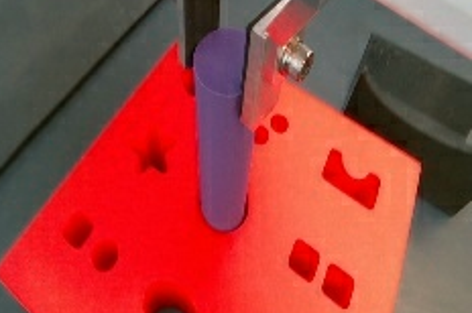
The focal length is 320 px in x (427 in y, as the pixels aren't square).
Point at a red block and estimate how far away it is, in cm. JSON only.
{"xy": [298, 299], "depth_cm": 20.3}
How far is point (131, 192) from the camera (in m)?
0.233
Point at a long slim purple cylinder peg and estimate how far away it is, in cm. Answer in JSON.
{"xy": [224, 143], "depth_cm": 16.2}
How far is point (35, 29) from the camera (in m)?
0.309
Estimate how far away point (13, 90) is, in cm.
29.5
